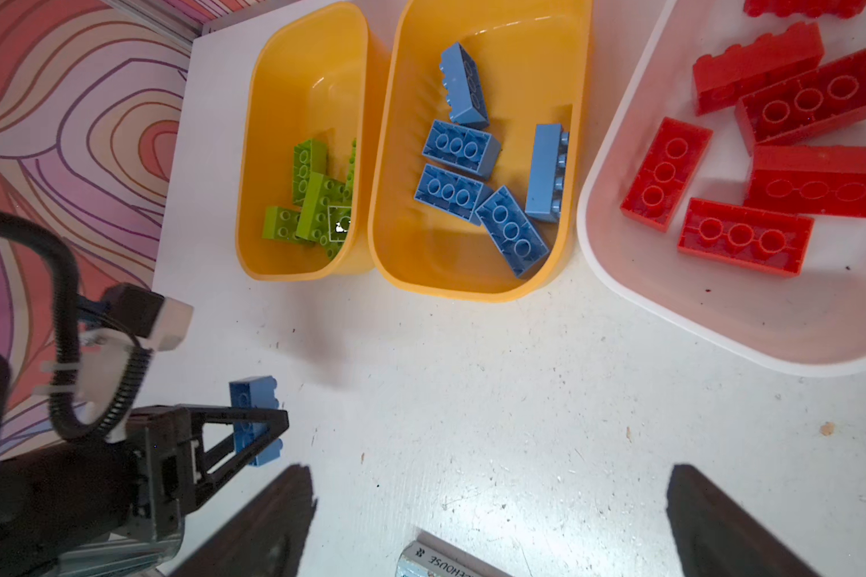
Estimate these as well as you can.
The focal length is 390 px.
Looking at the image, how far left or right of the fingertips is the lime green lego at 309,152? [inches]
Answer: 7.3 inches left
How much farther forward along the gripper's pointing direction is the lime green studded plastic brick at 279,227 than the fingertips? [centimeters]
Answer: approximately 30.6 centimeters
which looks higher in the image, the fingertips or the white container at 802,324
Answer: the white container at 802,324
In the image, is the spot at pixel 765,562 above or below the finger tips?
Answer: below
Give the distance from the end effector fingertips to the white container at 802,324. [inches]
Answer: approximately 9.3 inches
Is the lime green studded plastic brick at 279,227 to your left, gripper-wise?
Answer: yes
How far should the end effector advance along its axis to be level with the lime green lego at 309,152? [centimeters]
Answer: approximately 36.8 centimeters
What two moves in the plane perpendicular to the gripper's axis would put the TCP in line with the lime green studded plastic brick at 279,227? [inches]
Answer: 8.0 inches left, 2.2 inches down
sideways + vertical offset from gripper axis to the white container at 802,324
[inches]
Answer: 7.6 inches right, 1.8 inches down
